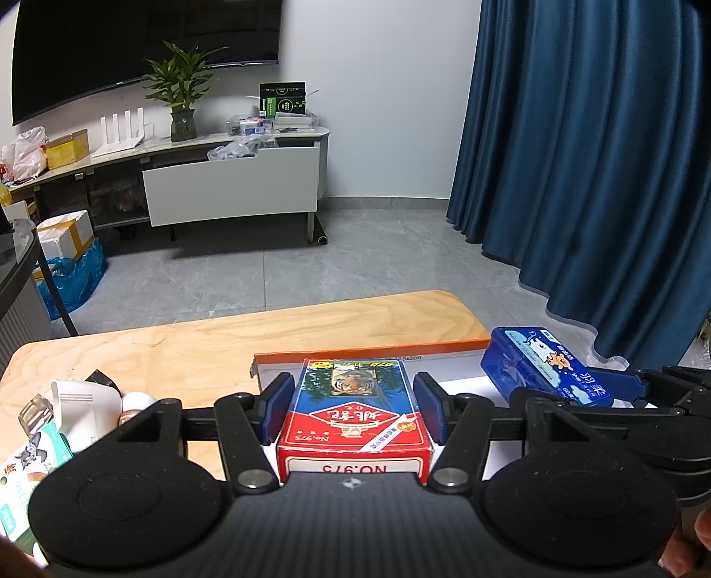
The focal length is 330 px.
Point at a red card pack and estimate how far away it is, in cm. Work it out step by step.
Location: (353, 411)
Opposite edges: (284, 420), (422, 419)
Apparent size = sqrt((422 - 284)^2 + (420 - 419)^2) = 138 px
Physical size ≈ 4.8 cm
Depth = focal length * physical size / apparent size = 330 * 4.8 / 138 = 11.5 cm
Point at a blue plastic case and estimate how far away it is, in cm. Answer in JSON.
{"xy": [540, 367], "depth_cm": 17.4}
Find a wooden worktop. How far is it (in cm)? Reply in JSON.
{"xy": [178, 351], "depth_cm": 29.0}
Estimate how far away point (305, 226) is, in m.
1.405
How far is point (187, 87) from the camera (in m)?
0.889
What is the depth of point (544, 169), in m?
1.019
